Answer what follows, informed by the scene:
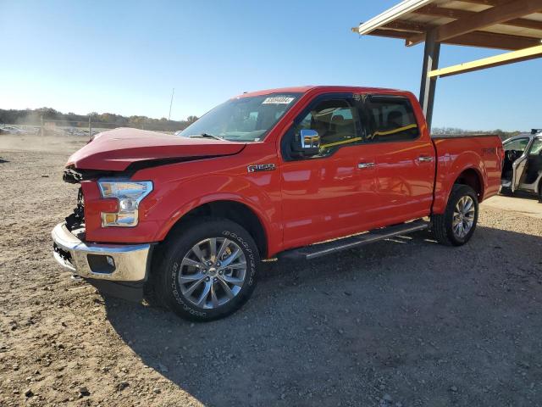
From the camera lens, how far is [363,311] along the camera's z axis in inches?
140

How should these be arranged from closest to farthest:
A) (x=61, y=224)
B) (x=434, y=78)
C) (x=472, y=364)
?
(x=472, y=364) < (x=61, y=224) < (x=434, y=78)

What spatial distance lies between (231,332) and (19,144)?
25.7 meters

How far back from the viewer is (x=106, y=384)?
8.13ft

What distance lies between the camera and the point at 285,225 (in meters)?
3.64

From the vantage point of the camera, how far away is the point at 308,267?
15.2 feet

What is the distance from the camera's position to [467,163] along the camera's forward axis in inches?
213

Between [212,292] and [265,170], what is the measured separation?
116 centimetres

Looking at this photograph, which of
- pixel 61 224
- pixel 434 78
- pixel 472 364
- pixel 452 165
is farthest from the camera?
pixel 434 78

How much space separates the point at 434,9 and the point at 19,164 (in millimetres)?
13270

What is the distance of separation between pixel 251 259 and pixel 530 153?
872 centimetres

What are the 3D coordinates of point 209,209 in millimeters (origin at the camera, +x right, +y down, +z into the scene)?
(-555, 50, 3488)

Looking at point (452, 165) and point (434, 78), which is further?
point (434, 78)

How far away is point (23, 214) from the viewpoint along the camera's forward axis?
6.50 metres

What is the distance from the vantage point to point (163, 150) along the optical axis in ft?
9.89

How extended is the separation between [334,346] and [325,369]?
1.01 ft

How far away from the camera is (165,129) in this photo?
2464 cm

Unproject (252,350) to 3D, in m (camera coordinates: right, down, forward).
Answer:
(-0.14, 1.11, 2.92)

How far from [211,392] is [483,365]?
1927 millimetres

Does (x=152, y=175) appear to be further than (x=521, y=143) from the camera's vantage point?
No

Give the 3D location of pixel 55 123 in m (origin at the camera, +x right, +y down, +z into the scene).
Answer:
(-15.91, -5.91, 28.50)

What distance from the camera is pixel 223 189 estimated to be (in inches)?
126

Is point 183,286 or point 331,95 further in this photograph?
point 331,95
